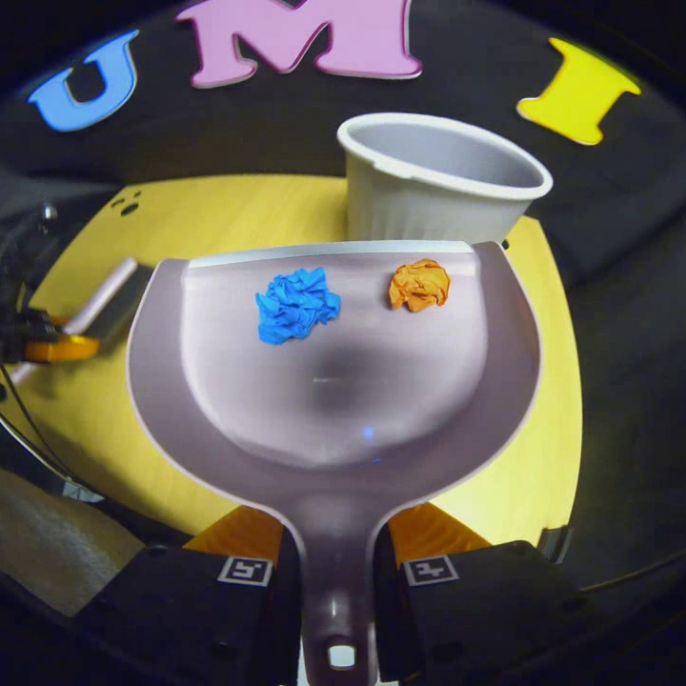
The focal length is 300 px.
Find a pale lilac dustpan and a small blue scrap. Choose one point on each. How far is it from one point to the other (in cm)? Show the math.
Pale lilac dustpan: at (332, 425), depth ≈ 15.7 cm
Small blue scrap: at (298, 303), depth ≈ 16.8 cm
Gap in the image plane ≈ 7.7 cm
Depth gap = 16.8 − 15.7 = 1.1 cm
Distance = √(gap in the image plane² + depth gap²) = √(7.7² + 1.1²) = 7.8 cm
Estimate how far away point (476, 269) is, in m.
0.17
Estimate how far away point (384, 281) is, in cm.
17.5
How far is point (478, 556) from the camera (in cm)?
6.3
